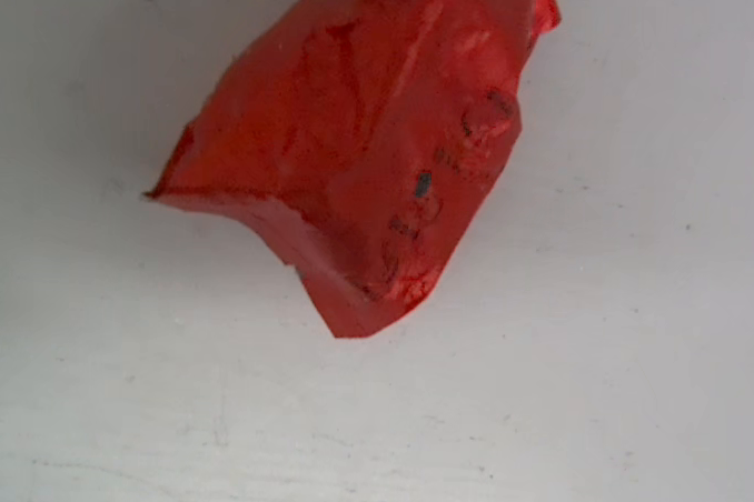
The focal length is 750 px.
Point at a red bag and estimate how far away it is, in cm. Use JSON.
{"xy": [347, 140], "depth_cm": 12.8}
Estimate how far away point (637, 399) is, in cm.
19.0
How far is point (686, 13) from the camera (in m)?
0.175
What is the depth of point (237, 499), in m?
0.165
